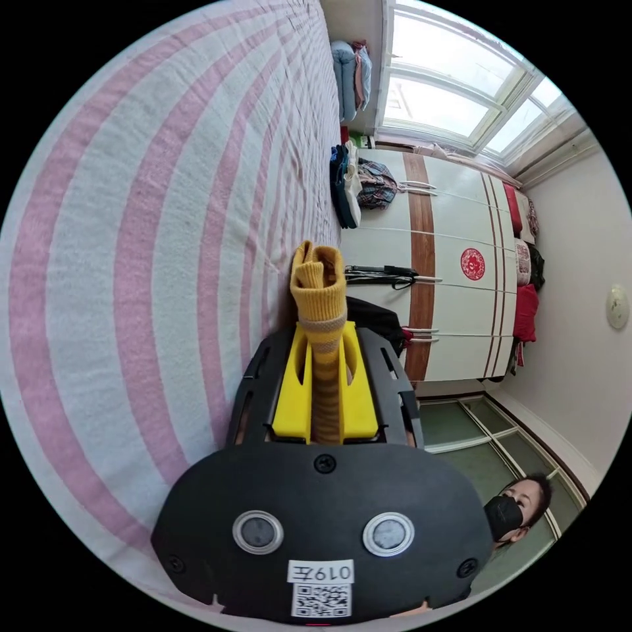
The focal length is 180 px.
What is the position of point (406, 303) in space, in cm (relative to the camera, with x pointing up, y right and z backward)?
(14.8, 87.5, -171.4)

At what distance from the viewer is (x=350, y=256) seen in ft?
5.723

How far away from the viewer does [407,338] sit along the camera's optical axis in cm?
171.7

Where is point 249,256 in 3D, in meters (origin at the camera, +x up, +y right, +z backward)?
(0.042, -0.047, -0.116)

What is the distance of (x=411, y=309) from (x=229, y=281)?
1891 mm

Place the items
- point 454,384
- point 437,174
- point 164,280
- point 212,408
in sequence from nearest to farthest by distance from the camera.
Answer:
point 164,280 < point 212,408 < point 437,174 < point 454,384

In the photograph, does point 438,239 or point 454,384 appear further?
point 454,384

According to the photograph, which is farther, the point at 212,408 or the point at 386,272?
the point at 386,272

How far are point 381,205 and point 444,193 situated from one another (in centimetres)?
86.7

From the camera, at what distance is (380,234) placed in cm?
167.0

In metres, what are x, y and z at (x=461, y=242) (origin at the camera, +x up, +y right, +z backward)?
(0.819, 1.544, -1.535)

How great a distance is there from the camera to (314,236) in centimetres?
35.5

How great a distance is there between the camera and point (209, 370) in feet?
0.267

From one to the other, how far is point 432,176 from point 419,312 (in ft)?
5.227

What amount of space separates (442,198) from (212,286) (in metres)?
2.398

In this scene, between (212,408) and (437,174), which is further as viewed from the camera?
(437,174)

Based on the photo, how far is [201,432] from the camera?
6.9cm

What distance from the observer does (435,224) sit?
5.130 feet

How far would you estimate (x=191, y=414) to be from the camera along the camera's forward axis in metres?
0.066

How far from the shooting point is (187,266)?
6.5cm

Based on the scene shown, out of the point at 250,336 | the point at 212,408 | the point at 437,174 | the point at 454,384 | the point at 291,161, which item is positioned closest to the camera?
the point at 212,408

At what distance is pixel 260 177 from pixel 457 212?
7.732 ft

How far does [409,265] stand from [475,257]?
33.47 inches
